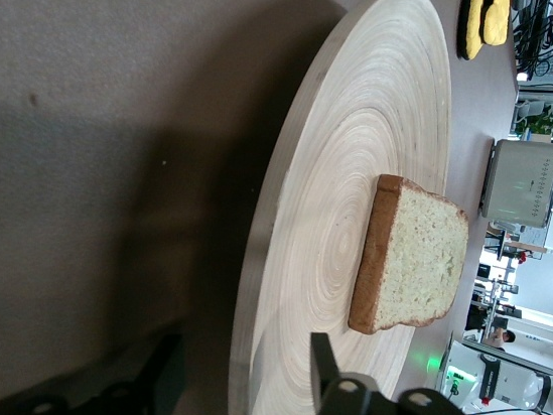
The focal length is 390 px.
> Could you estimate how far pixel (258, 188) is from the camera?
185 mm
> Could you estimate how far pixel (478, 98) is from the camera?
745 mm
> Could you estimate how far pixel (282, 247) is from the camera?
181 mm
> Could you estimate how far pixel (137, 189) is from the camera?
127 mm
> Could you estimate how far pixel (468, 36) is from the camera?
482 mm
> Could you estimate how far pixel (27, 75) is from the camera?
92 mm
